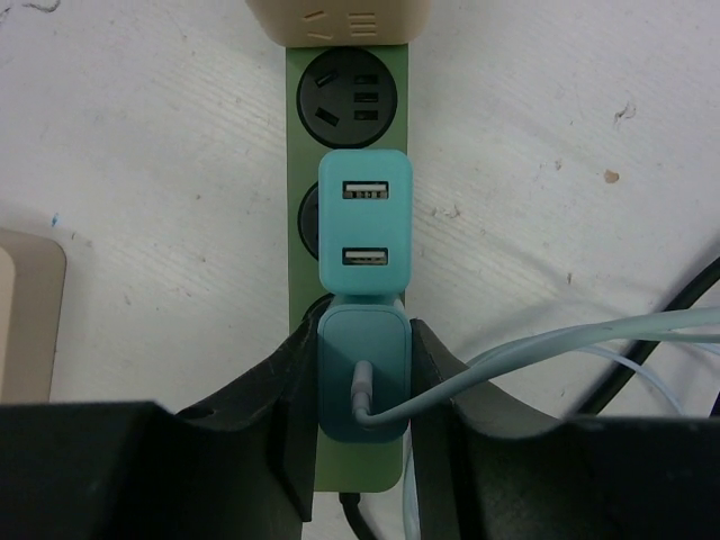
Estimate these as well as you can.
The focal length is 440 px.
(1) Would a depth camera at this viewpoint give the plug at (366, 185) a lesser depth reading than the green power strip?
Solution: yes
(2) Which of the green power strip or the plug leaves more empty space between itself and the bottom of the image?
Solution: the plug
